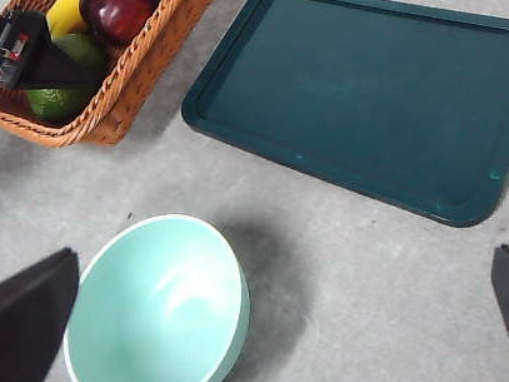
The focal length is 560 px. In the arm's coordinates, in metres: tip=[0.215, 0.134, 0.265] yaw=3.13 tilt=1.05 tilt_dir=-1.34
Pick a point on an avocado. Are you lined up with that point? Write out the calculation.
Avocado: pixel (64, 95)
Going straight down, the gripper lands: below the image
Gap right in the image ~ -0.265 m
Gap up in the image ~ 0.249 m
Image right, in the arm's axes = (cos(yaw), sin(yaw)) = (cos(3.13), sin(3.13)) = (-1.000, 0.012)
Image up, in the arm's axes = (-sin(yaw), cos(yaw)) = (-0.012, -1.000)
Move = gap right * image right + gap up * image up = -0.265 * (-1.000, 0.012) + 0.249 * (-0.012, -1.000) = (0.262, -0.252) m
New position = tip + move = (0.215, 0.134) + (0.262, -0.252) = (0.477, -0.118) m
Length of the move = sqrt(0.262**2 + (-0.252)**2) = 0.364 m
Lined up (within 0.02 m)? 0.364 >= 0.02, so no
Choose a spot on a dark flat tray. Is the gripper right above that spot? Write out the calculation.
Dark flat tray: pixel (369, 98)
Going straight down, the gripper lands: below the image
Gap right in the image ~ -0.022 m
Gap up in the image ~ 0.223 m
Image right, in the arm's axes = (cos(yaw), sin(yaw)) = (cos(3.13), sin(3.13)) = (-1.000, 0.012)
Image up, in the arm's axes = (-sin(yaw), cos(yaw)) = (-0.012, -1.000)
Move = gap right * image right + gap up * image up = -0.022 * (-1.000, 0.012) + 0.223 * (-0.012, -1.000) = (0.019, -0.223) m
New position = tip + move = (0.215, 0.134) + (0.019, -0.223) = (0.234, -0.089) m
Length of the move = sqrt(0.019**2 + (-0.223)**2) = 0.224 m
Lined up (within 0.02 m)? 0.224 >= 0.02, so no
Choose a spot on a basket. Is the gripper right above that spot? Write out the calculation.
Basket: pixel (156, 31)
Going straight down, the gripper lands: below the image
Gap right in the image ~ -0.176 m
Gap up in the image ~ 0.285 m
Image right, in the arm's axes = (cos(yaw), sin(yaw)) = (cos(3.13), sin(3.13)) = (-1.000, 0.012)
Image up, in the arm's axes = (-sin(yaw), cos(yaw)) = (-0.012, -1.000)
Move = gap right * image right + gap up * image up = -0.176 * (-1.000, 0.012) + 0.285 * (-0.012, -1.000) = (0.173, -0.287) m
New position = tip + move = (0.215, 0.134) + (0.173, -0.287) = (0.388, -0.153) m
Length of the move = sqrt(0.173**2 + (-0.287)**2) = 0.335 m
Lined up (within 0.02 m)? 0.335 >= 0.02, so no
